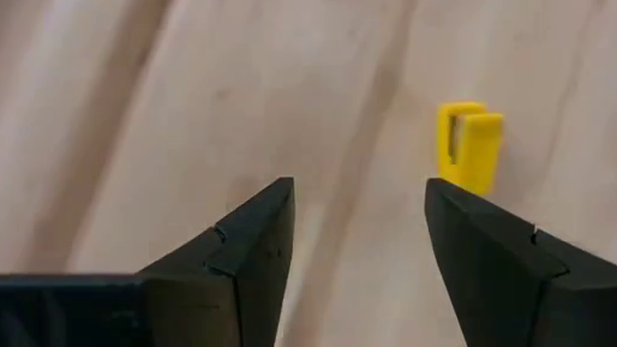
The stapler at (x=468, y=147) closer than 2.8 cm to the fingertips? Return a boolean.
false
